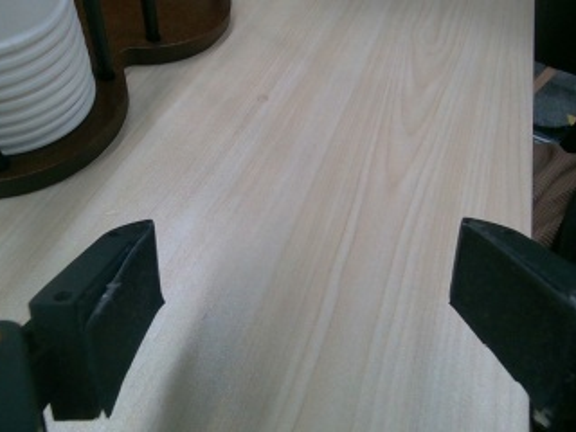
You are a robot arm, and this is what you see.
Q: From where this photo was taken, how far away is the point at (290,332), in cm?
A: 14.7 cm or so.
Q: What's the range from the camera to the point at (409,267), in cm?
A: Roughly 17.2 cm from the viewpoint.
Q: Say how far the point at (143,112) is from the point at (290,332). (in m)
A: The distance is about 0.126 m.
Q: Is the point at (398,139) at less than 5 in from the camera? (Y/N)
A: N.
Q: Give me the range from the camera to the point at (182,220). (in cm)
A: 16.2 cm.
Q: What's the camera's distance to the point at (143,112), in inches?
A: I'd say 7.4 in.
